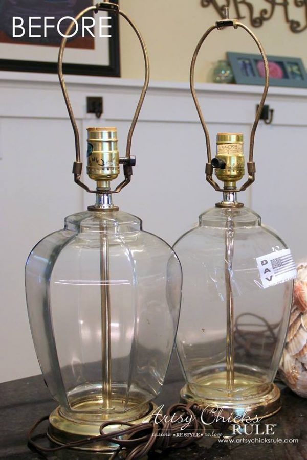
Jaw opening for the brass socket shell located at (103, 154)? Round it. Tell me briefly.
Close to 4 cm.
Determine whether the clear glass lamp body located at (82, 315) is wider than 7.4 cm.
yes
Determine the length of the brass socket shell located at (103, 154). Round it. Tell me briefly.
around 6 cm
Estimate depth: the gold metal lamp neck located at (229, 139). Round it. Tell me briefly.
I'd estimate 124 cm.
